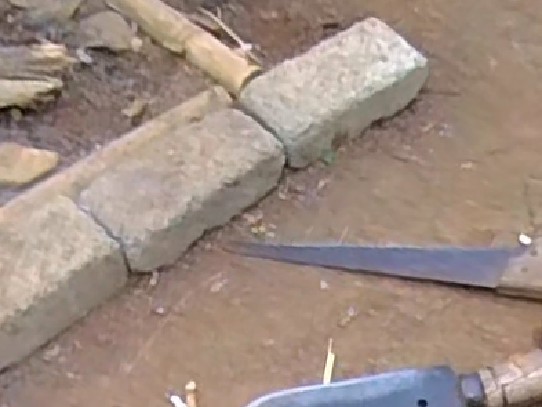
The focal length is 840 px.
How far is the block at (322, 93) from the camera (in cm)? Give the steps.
Edge pixels: (265, 129), (408, 42)
Actual span ≈ 19.9 cm
Apparent span = √((408 − 265)² + (129 − 42)²) = 167 px
Distance = focal length × actual span ÷ apparent span = 840 × 19.9 ÷ 167 = 100.1 cm
